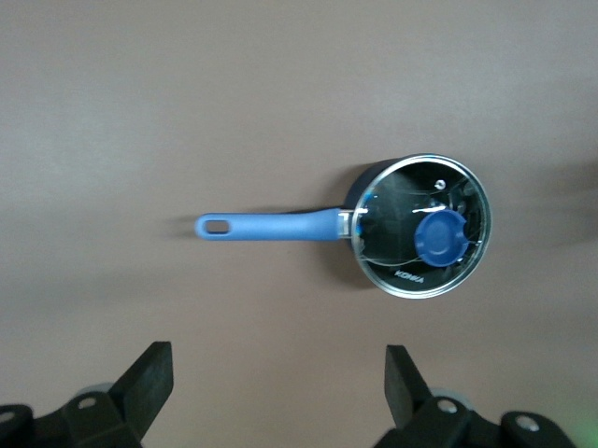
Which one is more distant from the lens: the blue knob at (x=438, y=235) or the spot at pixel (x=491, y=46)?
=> The spot at pixel (x=491, y=46)
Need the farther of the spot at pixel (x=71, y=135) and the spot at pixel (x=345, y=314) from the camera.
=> The spot at pixel (x=345, y=314)
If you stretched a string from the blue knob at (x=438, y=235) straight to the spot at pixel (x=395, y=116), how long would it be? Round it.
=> Around 19 cm
